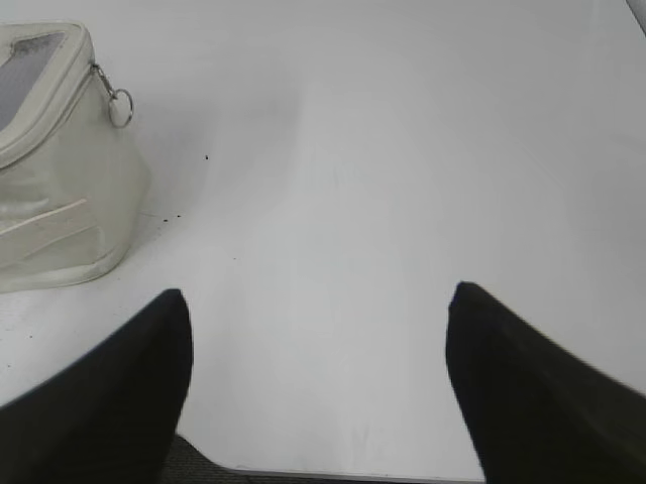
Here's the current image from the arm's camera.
<question>I need to know which is nearer the camera, the bag near (55,193) or pixel (358,146).</question>
<answer>bag near (55,193)</answer>
<question>If you measured straight from pixel (201,396) to the bag near (55,193) with a ruler, what would you get, in mm?</question>
<answer>161</answer>
<question>please estimate depth for pixel (201,396)
Use mm.</question>
<answer>328</answer>
<question>Depth ordering question: pixel (613,261) in front of pixel (458,165) relative to the camera? Return a boolean.</question>
<answer>True</answer>
<question>Please report the distance between the lens and pixel (370,100). Use mm.</question>
<answer>489</answer>
<question>What's the 3D distance pixel (613,261) to pixel (458,165), in mm?</question>
<answer>139</answer>
<question>Between pixel (226,23) and pixel (532,162), which is nearer the lens?</question>
<answer>pixel (532,162)</answer>
